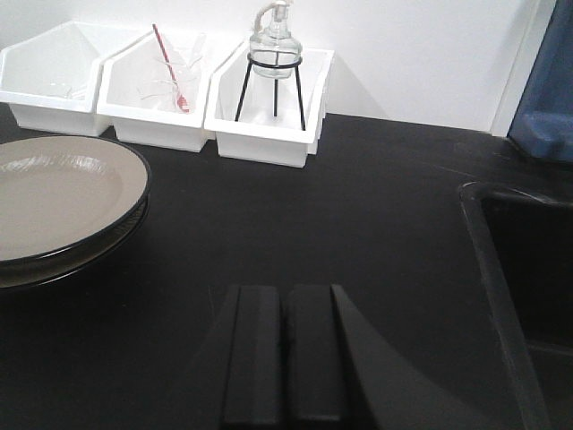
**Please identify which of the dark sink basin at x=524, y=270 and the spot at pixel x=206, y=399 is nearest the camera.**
spot at pixel x=206, y=399

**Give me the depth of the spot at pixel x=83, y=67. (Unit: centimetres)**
80.8

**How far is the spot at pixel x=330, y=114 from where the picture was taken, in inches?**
32.0

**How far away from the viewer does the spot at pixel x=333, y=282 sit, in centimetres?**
46.0

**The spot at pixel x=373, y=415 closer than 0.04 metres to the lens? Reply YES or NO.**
NO

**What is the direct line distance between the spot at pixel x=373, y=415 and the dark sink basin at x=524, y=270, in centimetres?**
69.6

